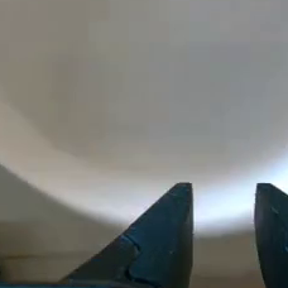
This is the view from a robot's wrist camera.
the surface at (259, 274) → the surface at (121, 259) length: 13.2 inches.
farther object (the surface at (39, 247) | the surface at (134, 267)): The surface at (39, 247).
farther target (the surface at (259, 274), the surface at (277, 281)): The surface at (259, 274).
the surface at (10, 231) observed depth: 13.3 inches.
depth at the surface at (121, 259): 2.6 inches.
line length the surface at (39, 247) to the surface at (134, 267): 11.7 inches.
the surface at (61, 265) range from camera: 13.7 inches.
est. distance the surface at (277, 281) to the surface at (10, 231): 11.3 inches.
